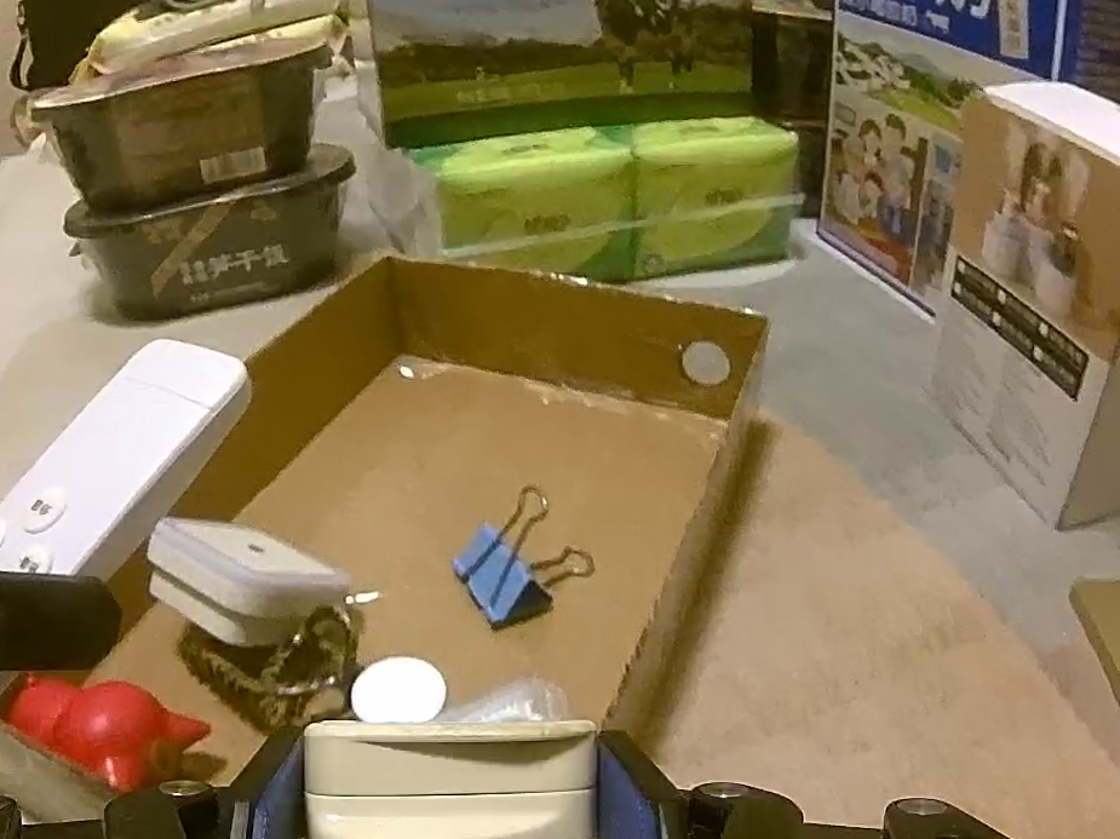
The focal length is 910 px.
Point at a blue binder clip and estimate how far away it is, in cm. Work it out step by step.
Pixel: (503, 574)
Edge pixels: (490, 524), (551, 605)
Span in the image = sqrt((551 - 490)^2 + (605 - 524)^2) = 101 px
Physical span ≈ 4.2 cm
Depth = focal length * physical span / span in the image = 910 * 4.2 / 101 = 37.8 cm
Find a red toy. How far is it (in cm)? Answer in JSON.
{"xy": [103, 725], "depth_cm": 27.5}
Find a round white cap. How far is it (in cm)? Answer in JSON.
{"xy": [400, 689], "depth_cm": 29.0}
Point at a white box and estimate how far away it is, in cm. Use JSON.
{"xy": [242, 574], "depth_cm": 30.6}
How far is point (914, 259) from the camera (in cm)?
53.8
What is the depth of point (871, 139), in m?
0.541
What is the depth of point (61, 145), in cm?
53.6
